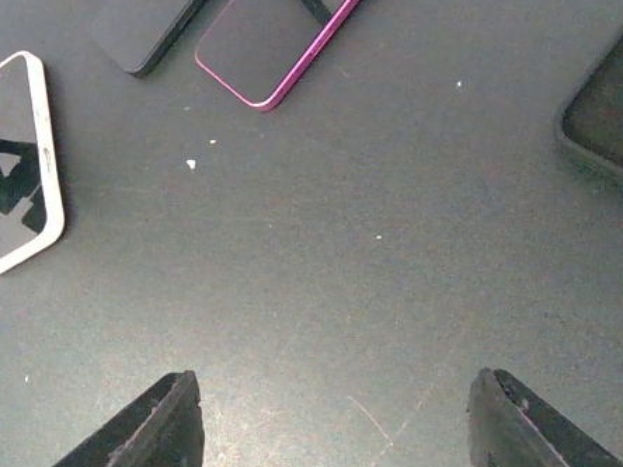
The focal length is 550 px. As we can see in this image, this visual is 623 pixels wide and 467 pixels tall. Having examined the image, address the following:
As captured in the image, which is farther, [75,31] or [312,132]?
[75,31]

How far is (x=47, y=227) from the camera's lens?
1.123ft

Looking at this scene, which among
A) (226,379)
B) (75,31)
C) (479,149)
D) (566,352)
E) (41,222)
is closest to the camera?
(566,352)

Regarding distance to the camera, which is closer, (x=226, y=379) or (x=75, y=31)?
(x=226, y=379)

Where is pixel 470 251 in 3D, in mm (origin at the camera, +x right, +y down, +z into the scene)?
(70, 8, 241)

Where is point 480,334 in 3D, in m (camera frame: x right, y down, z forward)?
(0.071, 0.042, 0.232)

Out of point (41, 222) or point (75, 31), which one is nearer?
point (41, 222)

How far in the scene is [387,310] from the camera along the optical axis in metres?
0.250

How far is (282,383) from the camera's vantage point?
0.263 m

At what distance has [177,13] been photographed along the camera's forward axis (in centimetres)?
33.8

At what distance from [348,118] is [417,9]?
6.7cm

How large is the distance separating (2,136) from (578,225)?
371 mm

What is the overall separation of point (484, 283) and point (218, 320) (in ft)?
0.440

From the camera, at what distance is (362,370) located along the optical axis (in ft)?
0.817

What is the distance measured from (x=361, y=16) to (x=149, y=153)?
0.485ft

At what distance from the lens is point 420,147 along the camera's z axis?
0.261 meters

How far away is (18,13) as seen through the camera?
41.9cm

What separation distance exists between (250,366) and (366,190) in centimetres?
10.4

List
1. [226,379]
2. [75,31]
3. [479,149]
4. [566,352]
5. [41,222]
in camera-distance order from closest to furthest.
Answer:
1. [566,352]
2. [479,149]
3. [226,379]
4. [41,222]
5. [75,31]

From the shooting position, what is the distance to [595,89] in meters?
0.231

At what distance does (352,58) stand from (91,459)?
0.256 metres

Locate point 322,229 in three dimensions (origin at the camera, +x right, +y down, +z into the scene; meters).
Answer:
(0.005, -0.002, 0.272)

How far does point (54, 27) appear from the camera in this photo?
1.301 ft
